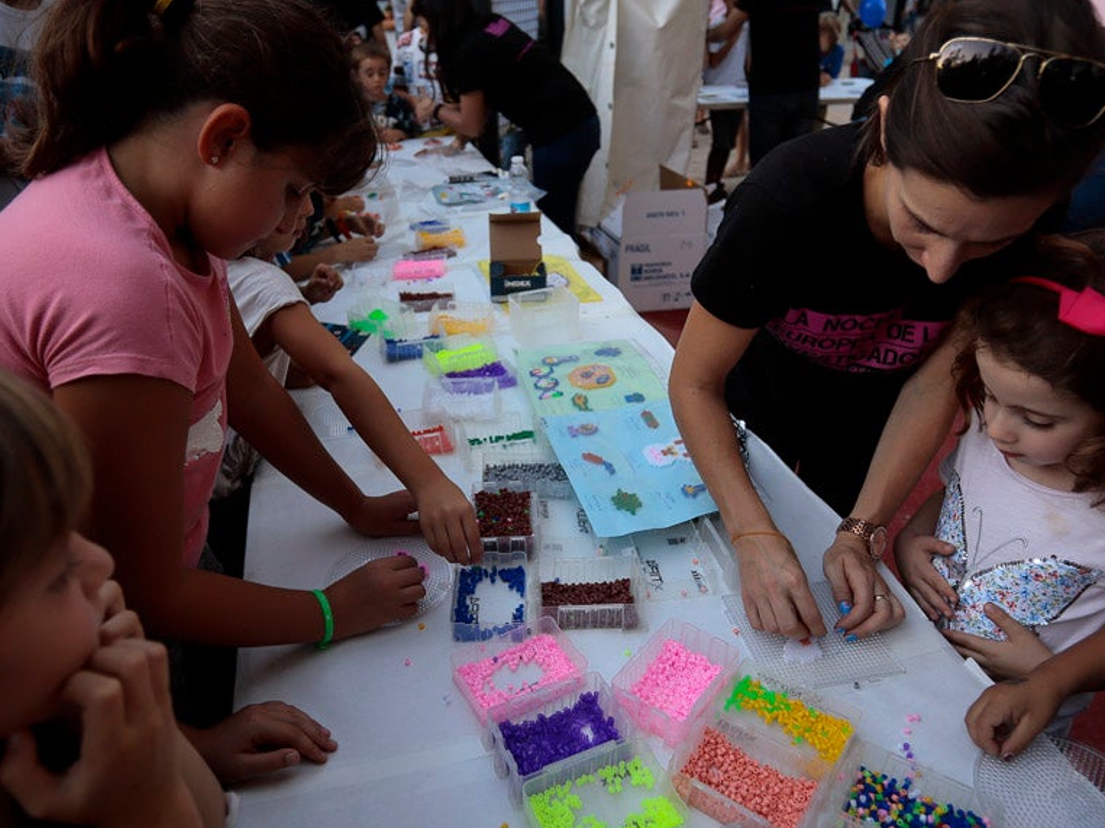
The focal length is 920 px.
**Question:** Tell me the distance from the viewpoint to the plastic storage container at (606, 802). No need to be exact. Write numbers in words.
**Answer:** six hundred eighteen millimetres

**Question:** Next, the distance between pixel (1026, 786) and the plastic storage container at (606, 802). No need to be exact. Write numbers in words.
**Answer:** two hundred eighty-eight millimetres

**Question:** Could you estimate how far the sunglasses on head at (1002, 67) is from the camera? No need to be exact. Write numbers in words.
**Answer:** six hundred thirty-seven millimetres

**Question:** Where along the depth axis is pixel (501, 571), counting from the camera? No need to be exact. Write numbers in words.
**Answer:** eight hundred fifteen millimetres

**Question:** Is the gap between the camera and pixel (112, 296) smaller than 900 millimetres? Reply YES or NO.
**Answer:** YES

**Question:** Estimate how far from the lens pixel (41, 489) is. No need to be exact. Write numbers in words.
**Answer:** three hundred eighty-five millimetres

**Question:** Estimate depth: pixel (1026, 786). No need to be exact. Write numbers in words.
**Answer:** six hundred twenty-nine millimetres

